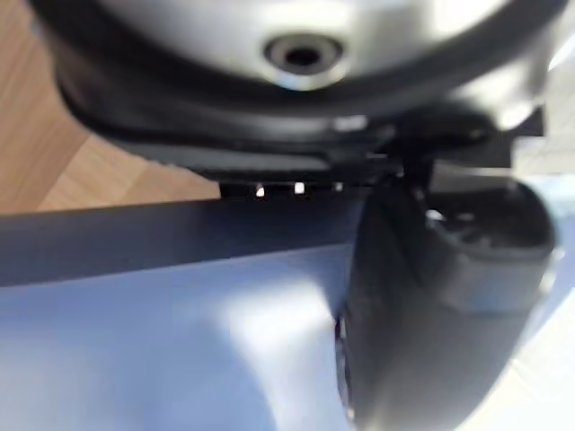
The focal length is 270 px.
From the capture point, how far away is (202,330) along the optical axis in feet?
0.24

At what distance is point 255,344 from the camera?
0.265 ft

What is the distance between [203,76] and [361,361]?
0.244 ft

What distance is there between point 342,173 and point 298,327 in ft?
0.15

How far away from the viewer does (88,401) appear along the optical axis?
69 millimetres

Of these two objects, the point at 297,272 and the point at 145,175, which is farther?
the point at 145,175

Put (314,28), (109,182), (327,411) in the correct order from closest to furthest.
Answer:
(314,28) < (327,411) < (109,182)

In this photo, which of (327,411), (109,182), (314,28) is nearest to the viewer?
(314,28)

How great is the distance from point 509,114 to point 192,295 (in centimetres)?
7.8

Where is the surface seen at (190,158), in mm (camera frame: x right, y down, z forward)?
(-25, -17, 60)

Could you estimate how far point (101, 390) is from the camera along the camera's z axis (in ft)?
0.23

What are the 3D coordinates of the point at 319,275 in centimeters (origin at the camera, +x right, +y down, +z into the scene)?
(0.6, 1.2, 7.6)

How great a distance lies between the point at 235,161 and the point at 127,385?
65 mm

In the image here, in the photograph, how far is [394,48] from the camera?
4.5 centimetres

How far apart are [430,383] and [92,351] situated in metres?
0.08

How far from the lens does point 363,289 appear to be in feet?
0.21

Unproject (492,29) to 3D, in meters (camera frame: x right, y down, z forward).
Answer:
(0.026, -0.028, 0.036)

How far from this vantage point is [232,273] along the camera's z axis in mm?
69

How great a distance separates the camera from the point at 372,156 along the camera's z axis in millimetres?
58

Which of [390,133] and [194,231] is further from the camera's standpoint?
[194,231]

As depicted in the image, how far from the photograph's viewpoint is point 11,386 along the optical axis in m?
0.06

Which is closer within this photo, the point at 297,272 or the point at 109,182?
the point at 297,272

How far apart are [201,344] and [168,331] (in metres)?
0.01
